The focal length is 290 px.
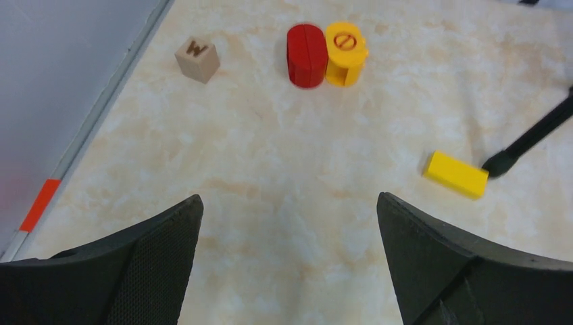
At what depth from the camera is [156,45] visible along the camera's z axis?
0.334m

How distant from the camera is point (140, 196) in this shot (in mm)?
259

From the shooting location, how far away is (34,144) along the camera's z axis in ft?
0.932

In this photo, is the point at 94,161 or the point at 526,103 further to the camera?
the point at 526,103

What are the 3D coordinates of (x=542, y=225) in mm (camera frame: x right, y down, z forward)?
(220, 55, 252)

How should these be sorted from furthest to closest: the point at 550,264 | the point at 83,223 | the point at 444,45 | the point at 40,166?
the point at 444,45 > the point at 40,166 > the point at 83,223 > the point at 550,264

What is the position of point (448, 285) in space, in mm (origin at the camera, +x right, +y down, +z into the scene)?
(42, 33, 78)

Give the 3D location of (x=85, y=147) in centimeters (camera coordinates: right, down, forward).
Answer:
(-20.2, -1.4, 28.4)

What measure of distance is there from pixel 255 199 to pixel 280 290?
78mm

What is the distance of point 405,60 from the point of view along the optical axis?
0.330 m

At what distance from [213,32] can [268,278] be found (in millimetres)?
280

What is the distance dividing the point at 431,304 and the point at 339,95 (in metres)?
0.248

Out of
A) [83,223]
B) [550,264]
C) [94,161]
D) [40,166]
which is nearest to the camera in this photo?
[550,264]

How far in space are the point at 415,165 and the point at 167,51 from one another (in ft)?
0.966

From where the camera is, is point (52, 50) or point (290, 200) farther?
point (52, 50)

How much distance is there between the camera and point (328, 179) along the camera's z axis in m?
0.268

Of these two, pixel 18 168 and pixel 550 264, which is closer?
pixel 550 264

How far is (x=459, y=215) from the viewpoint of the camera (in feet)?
0.837

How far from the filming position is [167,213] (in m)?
0.111

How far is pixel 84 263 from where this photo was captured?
6.4 cm

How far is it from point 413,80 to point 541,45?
6.83 inches

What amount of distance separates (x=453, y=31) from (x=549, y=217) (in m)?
0.230

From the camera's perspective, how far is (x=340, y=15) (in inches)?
14.15
